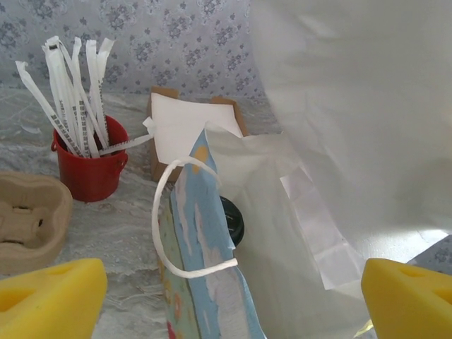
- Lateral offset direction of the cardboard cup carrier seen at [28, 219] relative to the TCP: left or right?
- left
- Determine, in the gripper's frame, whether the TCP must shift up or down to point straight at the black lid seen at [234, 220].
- down
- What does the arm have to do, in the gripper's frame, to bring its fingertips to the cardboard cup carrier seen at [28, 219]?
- left 261mm, down 136mm and forward 217mm
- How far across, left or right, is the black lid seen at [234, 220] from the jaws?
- right 2mm
